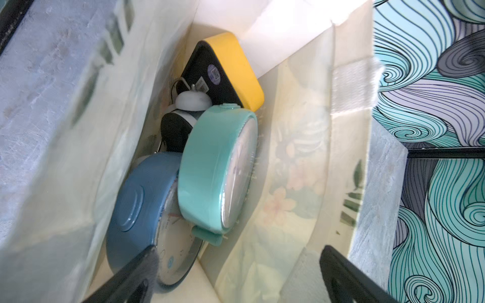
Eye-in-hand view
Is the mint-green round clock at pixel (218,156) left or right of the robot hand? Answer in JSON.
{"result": "left"}
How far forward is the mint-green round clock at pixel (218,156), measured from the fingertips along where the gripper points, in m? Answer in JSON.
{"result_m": 0.06}
